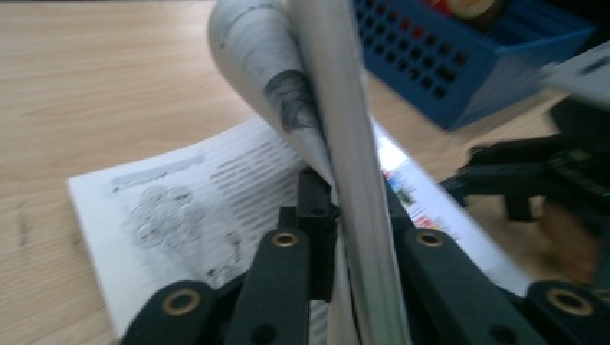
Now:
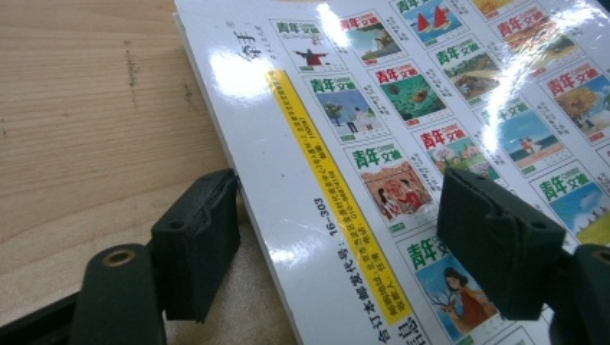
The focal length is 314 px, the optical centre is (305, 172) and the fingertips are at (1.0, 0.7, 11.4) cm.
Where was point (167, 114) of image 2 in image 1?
[55, 265]
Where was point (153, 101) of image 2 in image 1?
[42, 255]
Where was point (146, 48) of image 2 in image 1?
[39, 205]
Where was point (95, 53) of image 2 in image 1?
out of view
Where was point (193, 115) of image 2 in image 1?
[78, 261]
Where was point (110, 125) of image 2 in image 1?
[0, 287]
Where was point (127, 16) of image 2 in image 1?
[22, 178]
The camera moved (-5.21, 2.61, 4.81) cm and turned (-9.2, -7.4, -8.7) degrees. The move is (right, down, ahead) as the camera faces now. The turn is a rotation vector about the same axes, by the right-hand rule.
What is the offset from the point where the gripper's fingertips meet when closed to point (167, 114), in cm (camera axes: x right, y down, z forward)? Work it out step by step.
Match in image 1: (55, 265)
Lens distortion: small
Corrected for the turn = (55, 265) rotated by (9.2, 7.4, 8.7) degrees = (114, 175)
Parallax in y = 175 - 114 = 61 px
Pixels from centre = 175 - 172 = 3 px
Depth = (focal length * move down - pixels from centre * move ahead) / parallax = (314 * 2.61 - 3 * 4.81) / 61 = (819.54 - 14.43) / 61 = 805.11 / 61 = 13.2 cm
Right of the camera = (x - centre x) * depth / focal length = (167 - 305) * 13.2 / 314 = -5.8 cm
Down from the camera = (y - centre y) * depth / focal length = (114 - 172) * 13.2 / 314 = -2.4 cm
From the fingertips = (right, down, depth) - fingertips = (-5.8, -2.4, 13.2) - (1.0, 0.7, 11.4) = (-6.8, -3.1, 1.8) cm
Would the fingertips close on that exact spot? no
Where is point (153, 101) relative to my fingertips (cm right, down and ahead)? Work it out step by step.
Match in image 1: (42, 255)
Lens distortion: small
Corrected for the turn = (42, 255) rotated by (9.2, 7.4, 8.7) degrees = (104, 165)
Parallax in y = 165 - 101 = 64 px
Pixels from centre = 165 - 172 = -7 px
Depth = (focal length * move down - pixels from centre * move ahead) / parallax = (314 * 2.61 - (-7) * 4.81) / 64 = (819.54 - (-33.67)) / 64 = 853.21 / 64 = 13.3 cm
Right of the camera = (x - centre x) * depth / focal length = (153 - 305) * 13.3 / 314 = -6.4 cm
Down from the camera = (y - centre y) * depth / focal length = (101 - 172) * 13.3 / 314 = -3.0 cm
From the fingertips = (right, down, depth) - fingertips = (-6.4, -3.0, 13.3) - (1.0, 0.7, 11.4) = (-7.4, -3.7, 1.9) cm
Would the fingertips close on that exact spot? no
